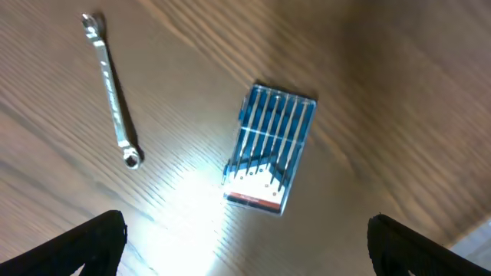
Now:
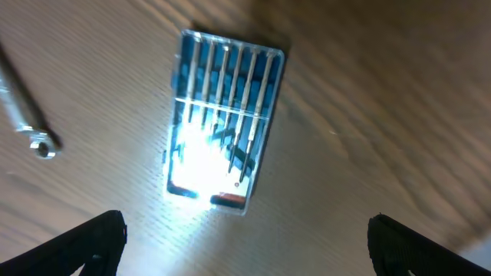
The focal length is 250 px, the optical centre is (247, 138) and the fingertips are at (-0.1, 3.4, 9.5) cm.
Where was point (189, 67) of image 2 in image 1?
[251, 108]
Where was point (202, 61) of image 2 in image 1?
[260, 104]
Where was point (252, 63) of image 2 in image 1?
[294, 107]
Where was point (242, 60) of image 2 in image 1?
[288, 105]
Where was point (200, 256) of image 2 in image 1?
[237, 257]
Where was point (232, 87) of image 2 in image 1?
[279, 122]
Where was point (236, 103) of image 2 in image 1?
[281, 133]
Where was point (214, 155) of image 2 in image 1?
[261, 169]
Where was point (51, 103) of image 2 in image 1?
[143, 127]
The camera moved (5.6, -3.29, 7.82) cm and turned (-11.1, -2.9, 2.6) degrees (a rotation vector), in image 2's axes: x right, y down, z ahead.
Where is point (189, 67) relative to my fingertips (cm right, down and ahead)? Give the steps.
Match in image 1: (251, 108)
Lens distortion: small
Without the rotation = (251, 108) rotated by (11.1, 2.9, -2.6) degrees = (262, 56)
Parallax in x = 262 − 189 = 73 px
Pixels from centre = 262 − 247 = 15 px
Depth = (focal length × move right − pixels from centre × move ahead) ÷ parallax = (250 × 5.6 − 15 × 7.82) ÷ 73 = (1400 − 117.3) ÷ 73 = 1282.7 ÷ 73 = 17.6 cm
Right of the camera = (x − centre x) × depth ÷ focal length = (189 − 247) × 17.6 ÷ 250 = -4.1 cm
Down from the camera = (y − centre y) × depth ÷ focal length = (67 − 138) × 17.6 ÷ 250 = -5.0 cm
Offset = (right, down, depth) − fingertips = (-4.1, -5.0, 17.6) − (-0.1, 3.4, 9.5) = (-4.0, -8.4, 8.1) cm
Between the fingers? no
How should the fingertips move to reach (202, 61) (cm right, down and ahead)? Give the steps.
Match in image 1: (260, 104)
Lens distortion: small
Without the rotation = (260, 104) rotated by (11.1, 2.9, -2.6) degrees = (271, 52)
Parallax in x = 271 − 202 = 69 px
Pixels from centre = 271 − 247 = 24 px
Depth = (focal length × move right − pixels from centre × move ahead) ÷ parallax = (250 × 5.6 − 24 × 7.82) ÷ 69 = (1400 − 187.68) ÷ 69 = 1212.32 ÷ 69 = 17.6 cm
Right of the camera = (x − centre x) × depth ÷ focal length = (202 − 247) × 17.6 ÷ 250 = -3.2 cm
Down from the camera = (y − centre y) × depth ÷ focal length = (61 − 138) × 17.6 ÷ 250 = -5.4 cm
Offset = (right, down, depth) − fingertips = (-3.2, -5.4, 17.6) − (-0.1, 3.4, 9.5) = (-3.1, -8.8, 8.1) cm
Between the fingers? no
